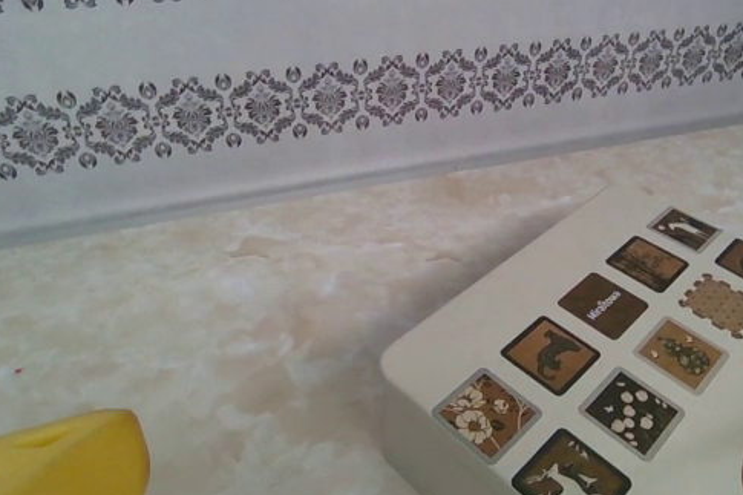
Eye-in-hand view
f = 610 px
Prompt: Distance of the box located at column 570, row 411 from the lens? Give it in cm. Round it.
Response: Approximately 29 centimetres.

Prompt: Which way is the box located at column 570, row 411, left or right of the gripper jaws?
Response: I'm going with right.

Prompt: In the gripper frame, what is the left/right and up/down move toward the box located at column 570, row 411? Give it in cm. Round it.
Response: Shift 6 centimetres to the right and 13 centimetres down.

